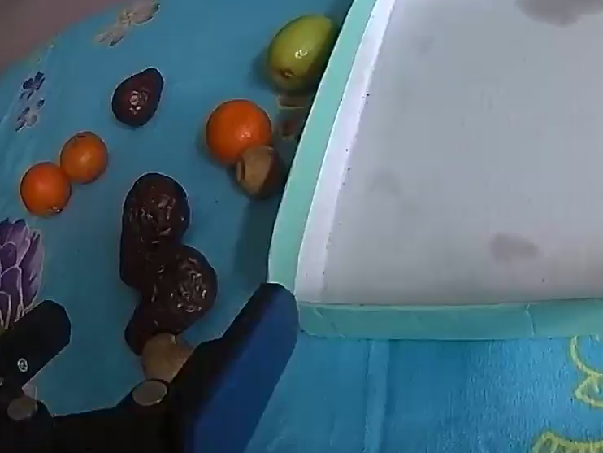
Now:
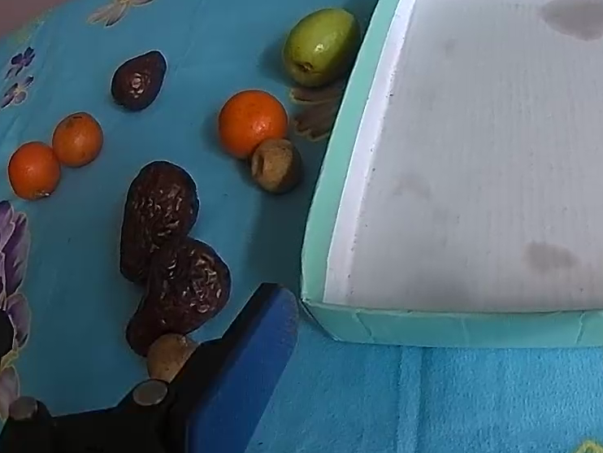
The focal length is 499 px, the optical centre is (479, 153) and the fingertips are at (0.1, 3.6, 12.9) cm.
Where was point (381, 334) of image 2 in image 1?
[348, 328]
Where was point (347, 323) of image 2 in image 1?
[311, 317]
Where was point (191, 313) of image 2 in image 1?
[180, 314]
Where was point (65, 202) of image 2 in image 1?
[74, 217]
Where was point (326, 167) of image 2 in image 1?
[295, 170]
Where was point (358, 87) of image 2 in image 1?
[330, 90]
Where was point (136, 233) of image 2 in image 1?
[133, 242]
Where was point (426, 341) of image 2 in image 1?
[392, 334]
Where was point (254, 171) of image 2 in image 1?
[239, 177]
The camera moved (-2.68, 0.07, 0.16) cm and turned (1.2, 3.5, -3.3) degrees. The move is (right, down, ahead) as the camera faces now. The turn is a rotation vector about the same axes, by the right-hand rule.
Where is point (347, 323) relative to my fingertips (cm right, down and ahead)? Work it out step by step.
In image 1: (311, 317)
Lens distortion: too large to triangulate
Depth by eye ≈ 14.8 cm
Right of the camera ≈ -4.2 cm
Down from the camera ≈ 5.4 cm
From the fingertips = (right, down, depth) - fingertips = (-4.2, 5.4, 14.8) - (0.1, 3.6, 12.9) = (-4.3, 1.8, 1.9) cm
If I closed now, would that point be between the fingertips? no
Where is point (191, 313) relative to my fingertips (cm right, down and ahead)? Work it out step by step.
In image 1: (180, 314)
Lens distortion: too large to triangulate
Depth by eye ≈ 15.9 cm
Right of the camera ≈ -10.9 cm
Down from the camera ≈ 6.1 cm
From the fingertips = (right, down, depth) - fingertips = (-10.9, 6.1, 15.9) - (0.1, 3.6, 12.9) = (-11.0, 2.5, 3.0) cm
If I closed now, would that point be between the fingertips? no
